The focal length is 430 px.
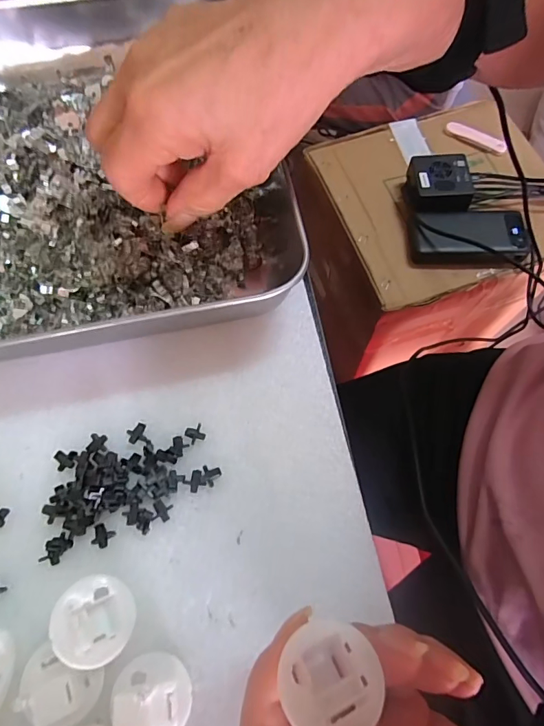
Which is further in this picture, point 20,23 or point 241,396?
point 20,23

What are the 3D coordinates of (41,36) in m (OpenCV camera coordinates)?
(-0.156, -0.226, 0.305)

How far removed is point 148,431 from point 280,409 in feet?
0.226

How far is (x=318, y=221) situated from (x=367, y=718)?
66.1 centimetres

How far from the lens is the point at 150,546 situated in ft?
0.695

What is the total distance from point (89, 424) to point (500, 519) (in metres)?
0.275

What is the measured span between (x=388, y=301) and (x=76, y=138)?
40.2 centimetres

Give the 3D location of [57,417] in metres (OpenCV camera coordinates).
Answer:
(-0.109, 0.027, 0.236)

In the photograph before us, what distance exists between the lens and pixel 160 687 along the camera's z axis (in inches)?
7.34

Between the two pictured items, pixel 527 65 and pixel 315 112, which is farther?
pixel 527 65

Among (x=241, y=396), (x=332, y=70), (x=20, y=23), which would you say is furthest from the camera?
(x=20, y=23)

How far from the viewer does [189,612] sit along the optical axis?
0.204 m

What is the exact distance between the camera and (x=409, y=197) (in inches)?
23.14

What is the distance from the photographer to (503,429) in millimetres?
327

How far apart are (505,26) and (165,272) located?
20.5cm

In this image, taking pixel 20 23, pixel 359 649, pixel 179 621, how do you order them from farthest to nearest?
pixel 20 23
pixel 179 621
pixel 359 649

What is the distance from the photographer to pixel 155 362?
0.804ft

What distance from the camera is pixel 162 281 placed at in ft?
0.810

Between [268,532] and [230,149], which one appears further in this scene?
[268,532]

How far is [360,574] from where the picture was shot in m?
0.200

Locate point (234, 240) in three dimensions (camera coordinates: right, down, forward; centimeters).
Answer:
(-2.1, -7.5, 26.3)

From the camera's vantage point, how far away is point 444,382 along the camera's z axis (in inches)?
18.08

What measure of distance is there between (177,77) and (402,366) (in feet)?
1.280
